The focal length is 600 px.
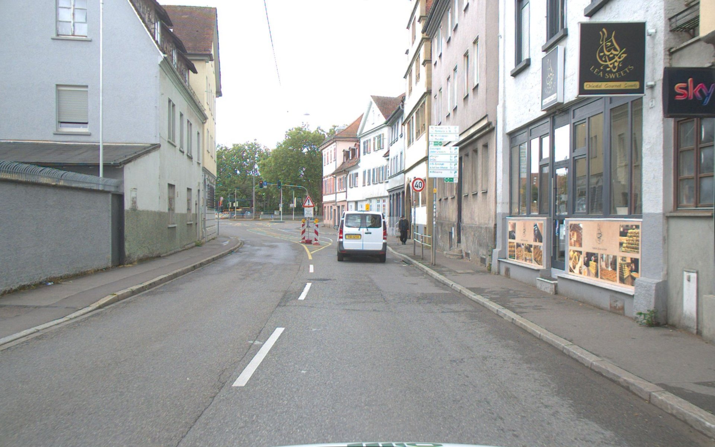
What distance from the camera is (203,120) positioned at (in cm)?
3525

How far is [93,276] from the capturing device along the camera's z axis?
15.3 meters

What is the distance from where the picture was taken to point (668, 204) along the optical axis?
834 cm

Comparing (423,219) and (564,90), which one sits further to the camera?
(423,219)

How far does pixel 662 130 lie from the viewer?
841 cm

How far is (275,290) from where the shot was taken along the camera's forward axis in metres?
13.4

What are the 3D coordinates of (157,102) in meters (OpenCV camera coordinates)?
(-7.55, -4.10, 22.08)

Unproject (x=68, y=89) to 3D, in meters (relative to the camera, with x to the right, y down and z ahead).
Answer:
(-10.57, -4.46, 21.58)

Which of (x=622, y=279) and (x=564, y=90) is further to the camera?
(x=564, y=90)

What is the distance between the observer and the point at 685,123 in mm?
8131

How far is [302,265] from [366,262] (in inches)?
134

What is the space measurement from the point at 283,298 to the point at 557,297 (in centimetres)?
540

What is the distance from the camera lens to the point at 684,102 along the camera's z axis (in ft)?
23.1

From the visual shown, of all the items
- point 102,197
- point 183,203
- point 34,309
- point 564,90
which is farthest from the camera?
point 183,203

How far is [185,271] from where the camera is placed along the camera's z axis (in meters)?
17.8

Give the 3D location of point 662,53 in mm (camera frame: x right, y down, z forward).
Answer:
(4179, -2218, 8404)

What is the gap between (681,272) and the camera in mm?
8092

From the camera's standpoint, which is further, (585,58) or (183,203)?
(183,203)

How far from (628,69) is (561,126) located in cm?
434

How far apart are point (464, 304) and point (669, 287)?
166 inches

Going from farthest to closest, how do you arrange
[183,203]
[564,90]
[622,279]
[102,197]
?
1. [183,203]
2. [102,197]
3. [564,90]
4. [622,279]

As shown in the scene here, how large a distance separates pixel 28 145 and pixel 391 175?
34.7 metres

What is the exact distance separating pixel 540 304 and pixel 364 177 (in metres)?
54.6
